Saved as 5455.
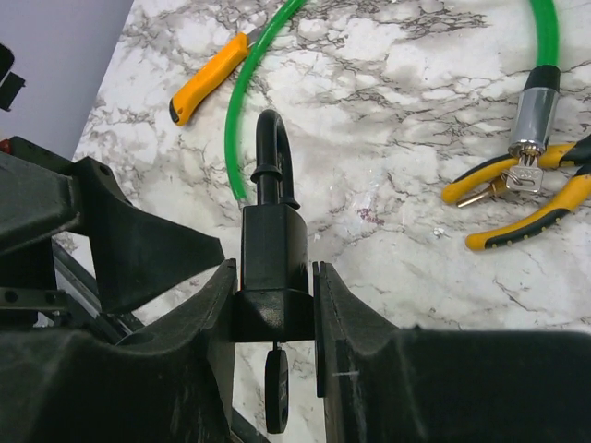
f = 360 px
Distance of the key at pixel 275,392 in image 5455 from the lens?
About 124 millimetres.
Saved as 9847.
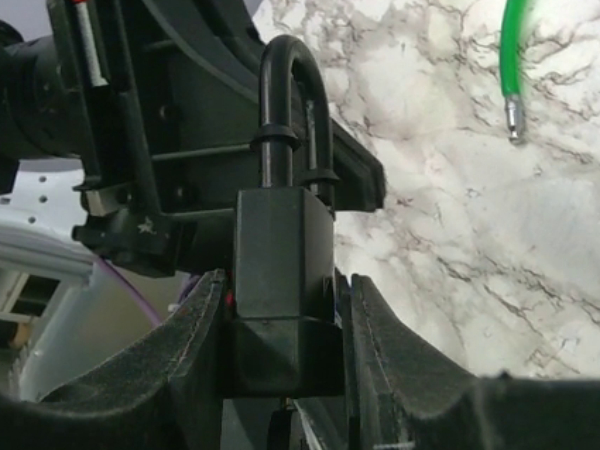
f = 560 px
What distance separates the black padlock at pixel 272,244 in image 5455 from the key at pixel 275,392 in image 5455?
Just about 51 millimetres.
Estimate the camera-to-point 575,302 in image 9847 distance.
Roughly 296 millimetres.
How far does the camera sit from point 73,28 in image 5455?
Estimated at 570 millimetres.
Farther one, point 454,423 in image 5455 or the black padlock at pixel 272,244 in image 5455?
The more distant is the black padlock at pixel 272,244 in image 5455.
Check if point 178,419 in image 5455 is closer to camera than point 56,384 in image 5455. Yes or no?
no
